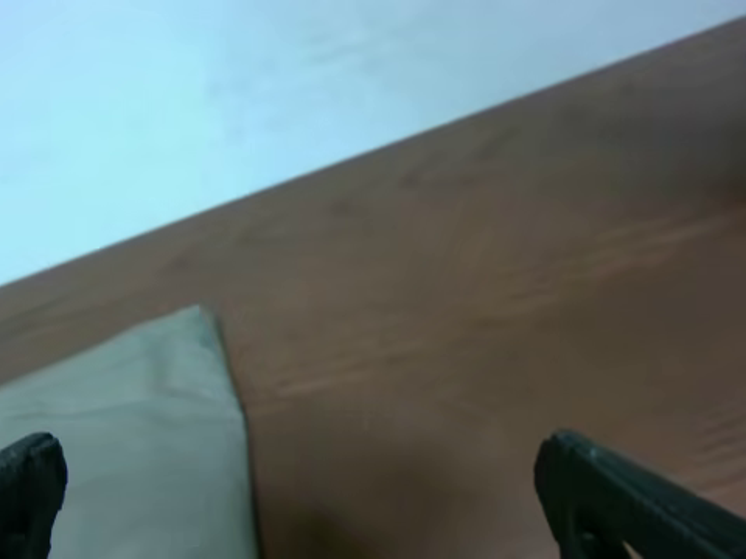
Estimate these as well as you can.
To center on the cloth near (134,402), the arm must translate left.
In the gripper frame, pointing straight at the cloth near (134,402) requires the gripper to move down.
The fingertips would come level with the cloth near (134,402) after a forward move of 267mm.
